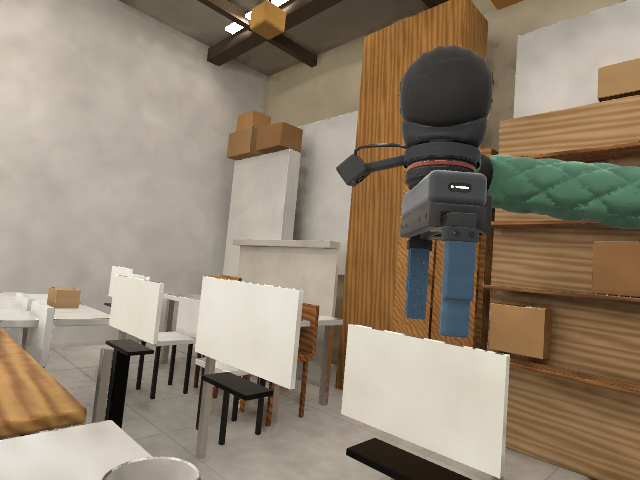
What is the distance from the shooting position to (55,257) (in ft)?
15.057

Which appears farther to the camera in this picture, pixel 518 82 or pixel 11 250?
pixel 11 250

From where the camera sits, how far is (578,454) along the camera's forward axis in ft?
8.427

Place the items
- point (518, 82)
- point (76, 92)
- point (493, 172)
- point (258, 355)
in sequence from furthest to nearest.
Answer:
1. point (76, 92)
2. point (518, 82)
3. point (258, 355)
4. point (493, 172)

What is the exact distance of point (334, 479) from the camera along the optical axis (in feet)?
7.282

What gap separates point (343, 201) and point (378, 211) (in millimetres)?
1122

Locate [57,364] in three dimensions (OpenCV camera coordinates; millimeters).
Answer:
(-2534, 1202, 3946)

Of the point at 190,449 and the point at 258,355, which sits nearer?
the point at 258,355

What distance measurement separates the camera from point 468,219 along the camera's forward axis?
1.035ft

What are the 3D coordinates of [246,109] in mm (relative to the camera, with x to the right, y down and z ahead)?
(-1154, -2048, 6415)

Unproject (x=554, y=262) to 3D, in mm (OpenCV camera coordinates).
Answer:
(1600, 154, 2789)

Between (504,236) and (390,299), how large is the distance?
1122 millimetres

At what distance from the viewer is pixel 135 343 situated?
5.485 ft

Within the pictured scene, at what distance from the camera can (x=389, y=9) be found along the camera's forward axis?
4.763 m

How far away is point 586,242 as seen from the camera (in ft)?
8.769

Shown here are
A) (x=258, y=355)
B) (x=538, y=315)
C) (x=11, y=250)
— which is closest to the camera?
(x=258, y=355)

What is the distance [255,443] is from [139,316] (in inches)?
56.66

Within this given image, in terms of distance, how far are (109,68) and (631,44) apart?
17.397ft

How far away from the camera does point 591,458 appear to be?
2520 millimetres

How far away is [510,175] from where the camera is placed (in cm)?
77.5

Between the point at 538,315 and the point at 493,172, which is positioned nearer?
the point at 493,172

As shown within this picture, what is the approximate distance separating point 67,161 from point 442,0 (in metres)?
4.552

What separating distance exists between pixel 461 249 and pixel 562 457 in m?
3.063
